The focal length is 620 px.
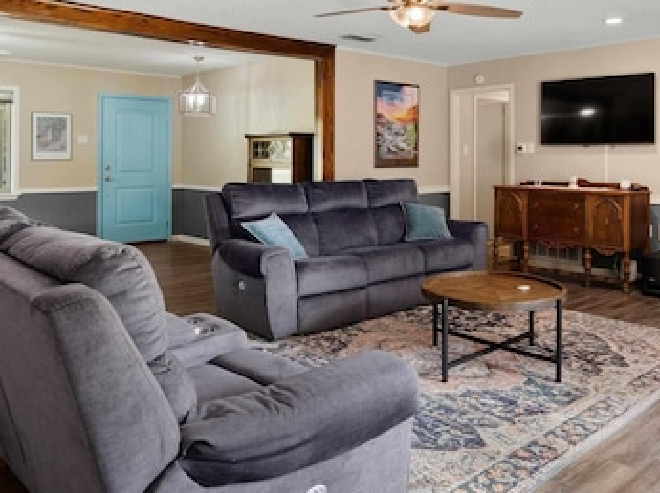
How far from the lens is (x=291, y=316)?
164 inches

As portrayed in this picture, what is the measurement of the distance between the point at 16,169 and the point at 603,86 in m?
6.63

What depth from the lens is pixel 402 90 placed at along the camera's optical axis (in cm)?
686

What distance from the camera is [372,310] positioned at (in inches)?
179

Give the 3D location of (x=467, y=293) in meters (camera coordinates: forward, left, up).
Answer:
(3.33, -0.75, -0.25)

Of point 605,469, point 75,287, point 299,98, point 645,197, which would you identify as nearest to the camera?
point 75,287

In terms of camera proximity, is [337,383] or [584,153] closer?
[337,383]

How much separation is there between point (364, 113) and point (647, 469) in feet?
16.0

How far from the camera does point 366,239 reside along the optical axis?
5.14 metres

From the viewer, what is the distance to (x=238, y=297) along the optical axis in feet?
14.4

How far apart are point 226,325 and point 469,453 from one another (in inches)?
44.0

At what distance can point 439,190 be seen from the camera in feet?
24.3

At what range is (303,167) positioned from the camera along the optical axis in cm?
669

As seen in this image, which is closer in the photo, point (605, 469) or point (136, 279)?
point (136, 279)

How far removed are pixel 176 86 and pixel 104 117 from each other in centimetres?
108

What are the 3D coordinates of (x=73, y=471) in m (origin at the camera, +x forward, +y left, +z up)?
(1.56, 0.57, -0.50)

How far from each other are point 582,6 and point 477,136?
3.07 m

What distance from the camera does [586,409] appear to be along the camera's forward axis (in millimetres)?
2868

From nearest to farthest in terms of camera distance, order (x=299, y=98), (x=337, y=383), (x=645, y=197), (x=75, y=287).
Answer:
(x=75, y=287) < (x=337, y=383) < (x=645, y=197) < (x=299, y=98)

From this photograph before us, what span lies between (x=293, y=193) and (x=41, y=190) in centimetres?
422

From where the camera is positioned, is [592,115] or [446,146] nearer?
[592,115]

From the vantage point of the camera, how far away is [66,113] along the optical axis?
7842 mm

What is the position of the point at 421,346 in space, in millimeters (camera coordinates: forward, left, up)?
(3884, -583, -608)
